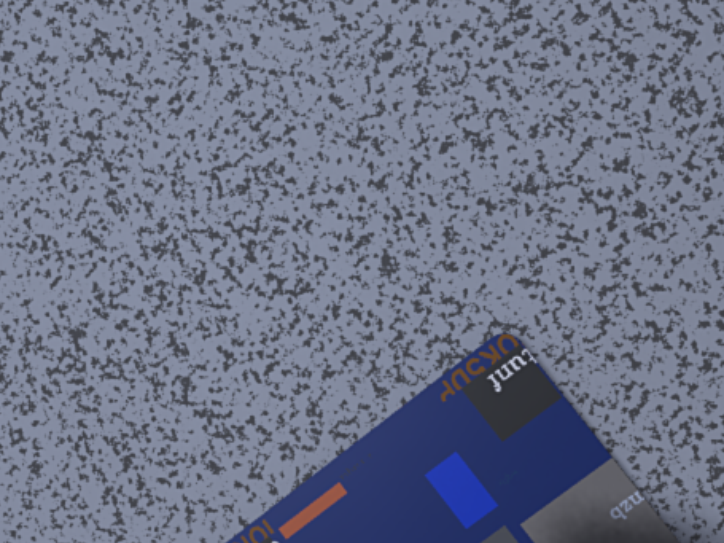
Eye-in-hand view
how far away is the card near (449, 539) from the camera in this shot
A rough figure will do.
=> 15cm
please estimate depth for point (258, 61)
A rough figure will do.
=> 15cm
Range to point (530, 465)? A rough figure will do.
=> 15cm
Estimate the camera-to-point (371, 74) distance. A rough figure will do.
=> 15cm
